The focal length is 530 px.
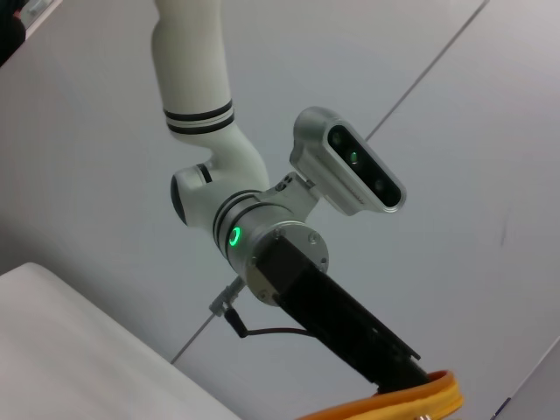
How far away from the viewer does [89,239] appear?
0.709m

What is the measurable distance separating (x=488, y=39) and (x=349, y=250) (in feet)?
1.212

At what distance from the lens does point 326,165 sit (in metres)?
0.371

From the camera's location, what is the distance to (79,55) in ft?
2.262

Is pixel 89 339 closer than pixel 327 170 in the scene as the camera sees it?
No

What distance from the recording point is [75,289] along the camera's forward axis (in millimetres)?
708

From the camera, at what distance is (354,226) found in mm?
767

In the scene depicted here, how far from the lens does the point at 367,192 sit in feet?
1.227

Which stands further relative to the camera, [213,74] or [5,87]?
[5,87]

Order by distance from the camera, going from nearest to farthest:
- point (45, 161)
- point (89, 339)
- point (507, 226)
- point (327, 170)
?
1. point (327, 170)
2. point (89, 339)
3. point (45, 161)
4. point (507, 226)

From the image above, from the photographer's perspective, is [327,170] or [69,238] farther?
[69,238]

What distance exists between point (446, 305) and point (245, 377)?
1.038ft

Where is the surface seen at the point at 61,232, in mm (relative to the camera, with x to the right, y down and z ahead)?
(-295, 28, 702)

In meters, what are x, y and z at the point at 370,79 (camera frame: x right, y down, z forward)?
(0.120, -0.187, 0.754)

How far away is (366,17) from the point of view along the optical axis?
74.6 cm

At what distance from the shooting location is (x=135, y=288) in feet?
2.376

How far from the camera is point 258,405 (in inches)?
30.28

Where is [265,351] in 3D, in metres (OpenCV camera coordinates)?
(-0.030, 0.202, 0.765)

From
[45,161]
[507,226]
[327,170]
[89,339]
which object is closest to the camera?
[327,170]

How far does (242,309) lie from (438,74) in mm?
441

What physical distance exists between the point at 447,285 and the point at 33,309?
559 mm

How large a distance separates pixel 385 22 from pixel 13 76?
1.641 feet

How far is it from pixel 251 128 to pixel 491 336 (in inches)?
18.89
